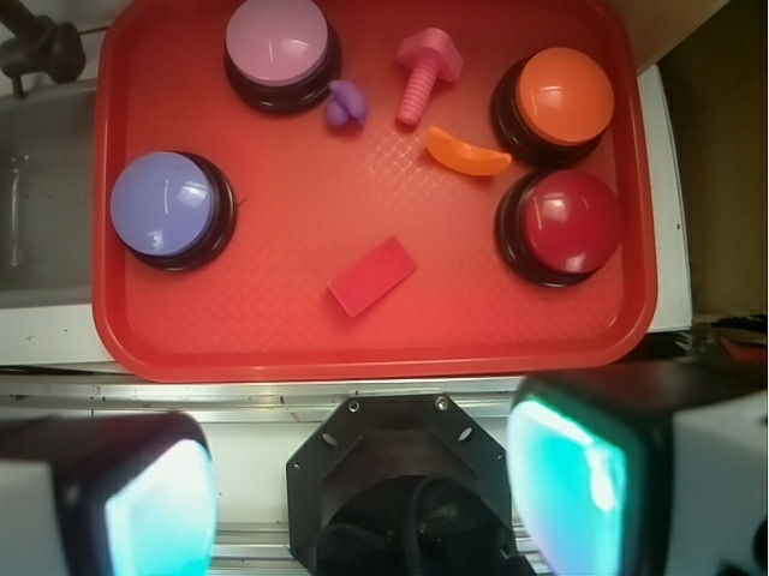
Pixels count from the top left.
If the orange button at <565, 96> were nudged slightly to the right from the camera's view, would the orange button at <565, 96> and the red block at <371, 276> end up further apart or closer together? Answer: further apart
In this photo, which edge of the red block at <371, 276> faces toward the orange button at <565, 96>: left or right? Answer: right
